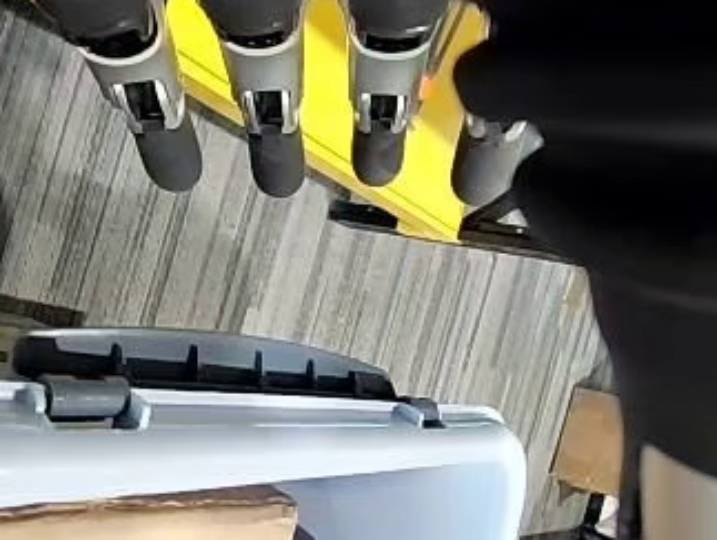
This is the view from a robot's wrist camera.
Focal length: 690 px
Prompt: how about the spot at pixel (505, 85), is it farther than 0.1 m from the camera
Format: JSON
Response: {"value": false}

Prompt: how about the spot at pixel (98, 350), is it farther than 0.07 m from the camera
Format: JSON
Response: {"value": true}

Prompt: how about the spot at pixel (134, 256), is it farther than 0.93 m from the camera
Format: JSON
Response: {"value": false}

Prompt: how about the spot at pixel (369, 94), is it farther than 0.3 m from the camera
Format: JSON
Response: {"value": false}

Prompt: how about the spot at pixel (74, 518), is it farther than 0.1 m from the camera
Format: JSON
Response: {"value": true}

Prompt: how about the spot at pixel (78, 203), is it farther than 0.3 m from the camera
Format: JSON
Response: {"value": true}

